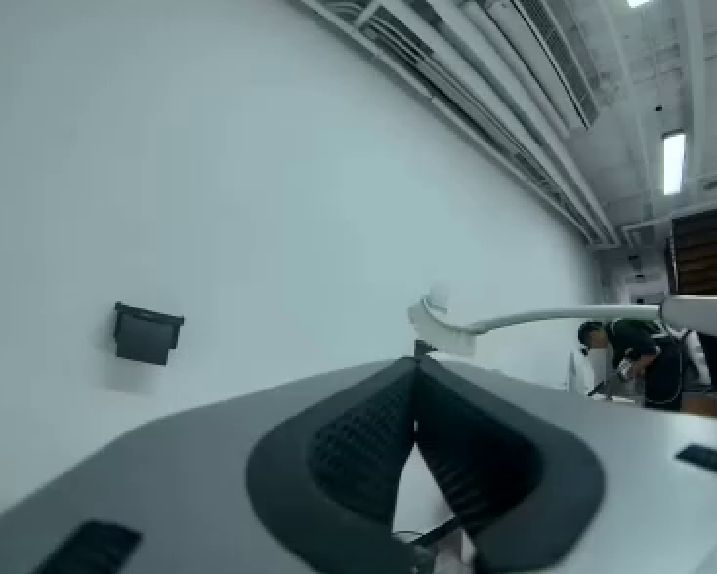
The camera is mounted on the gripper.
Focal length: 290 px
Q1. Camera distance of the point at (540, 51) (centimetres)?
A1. 109.2cm

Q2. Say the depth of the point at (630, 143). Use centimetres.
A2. 182.9cm

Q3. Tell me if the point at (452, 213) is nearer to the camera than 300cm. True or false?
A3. true

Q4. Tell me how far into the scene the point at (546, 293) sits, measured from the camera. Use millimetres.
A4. 2427mm

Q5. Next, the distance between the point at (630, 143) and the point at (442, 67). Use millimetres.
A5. 2141mm

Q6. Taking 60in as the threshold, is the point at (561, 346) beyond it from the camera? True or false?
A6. true

